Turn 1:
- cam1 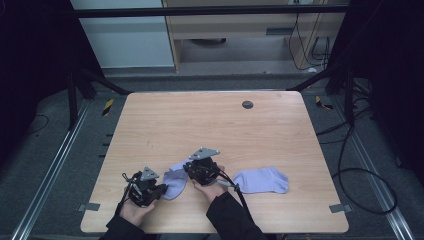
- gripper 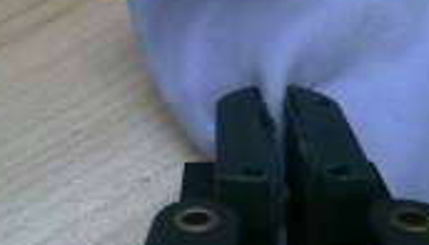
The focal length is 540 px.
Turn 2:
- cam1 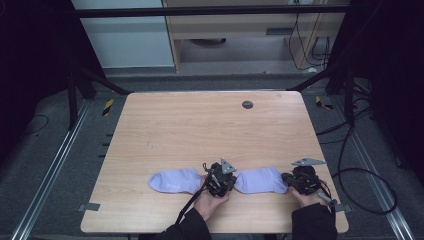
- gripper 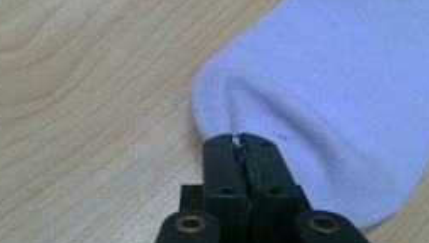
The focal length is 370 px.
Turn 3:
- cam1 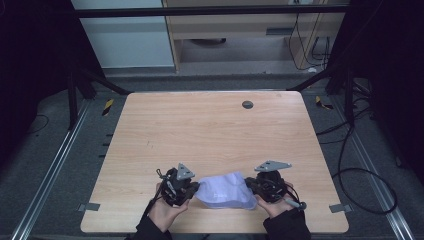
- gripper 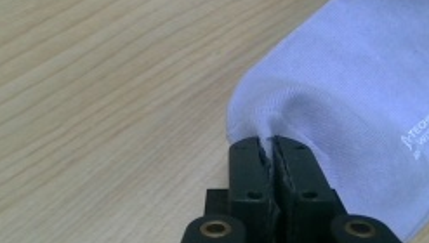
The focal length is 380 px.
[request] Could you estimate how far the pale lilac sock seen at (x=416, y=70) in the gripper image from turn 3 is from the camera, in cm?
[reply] 12.8 centimeters
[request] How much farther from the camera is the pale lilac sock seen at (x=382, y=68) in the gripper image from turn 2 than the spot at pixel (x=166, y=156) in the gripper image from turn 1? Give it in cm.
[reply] 2.3 centimeters
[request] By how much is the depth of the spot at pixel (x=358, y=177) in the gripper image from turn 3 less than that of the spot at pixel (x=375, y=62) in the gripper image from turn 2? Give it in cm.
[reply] 3.8 centimeters
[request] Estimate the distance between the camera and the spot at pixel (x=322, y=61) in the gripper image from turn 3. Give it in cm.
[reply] 11.9 centimeters
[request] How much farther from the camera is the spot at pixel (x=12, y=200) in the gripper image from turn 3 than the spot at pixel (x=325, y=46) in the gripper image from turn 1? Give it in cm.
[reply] 5.5 centimeters
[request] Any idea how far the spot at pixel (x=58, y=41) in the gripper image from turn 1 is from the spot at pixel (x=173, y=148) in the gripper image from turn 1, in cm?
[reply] 3.6 centimeters
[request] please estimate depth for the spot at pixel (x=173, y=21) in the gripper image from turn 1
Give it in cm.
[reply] 10.2 centimeters
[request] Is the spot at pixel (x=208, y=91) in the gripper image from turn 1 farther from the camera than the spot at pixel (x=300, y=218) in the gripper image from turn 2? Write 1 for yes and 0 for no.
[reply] 1
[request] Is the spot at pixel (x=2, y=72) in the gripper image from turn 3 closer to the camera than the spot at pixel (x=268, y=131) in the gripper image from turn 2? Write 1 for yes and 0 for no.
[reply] 0
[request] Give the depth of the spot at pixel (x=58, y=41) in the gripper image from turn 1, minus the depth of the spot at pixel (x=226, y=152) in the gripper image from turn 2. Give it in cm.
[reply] 2.8 centimeters
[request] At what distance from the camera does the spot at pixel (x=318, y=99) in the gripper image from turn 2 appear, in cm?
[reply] 12.0 centimeters
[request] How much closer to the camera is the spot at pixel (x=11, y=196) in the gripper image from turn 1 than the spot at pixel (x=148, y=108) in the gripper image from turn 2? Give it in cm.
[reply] 2.0 centimeters
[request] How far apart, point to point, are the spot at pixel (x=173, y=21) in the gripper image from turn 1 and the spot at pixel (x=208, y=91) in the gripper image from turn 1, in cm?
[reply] 1.6 centimeters
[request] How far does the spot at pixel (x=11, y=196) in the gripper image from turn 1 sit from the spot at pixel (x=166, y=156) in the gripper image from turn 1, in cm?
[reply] 3.2 centimeters
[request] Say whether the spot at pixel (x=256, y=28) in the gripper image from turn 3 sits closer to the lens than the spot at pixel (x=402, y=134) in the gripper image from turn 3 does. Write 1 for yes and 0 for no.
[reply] 0
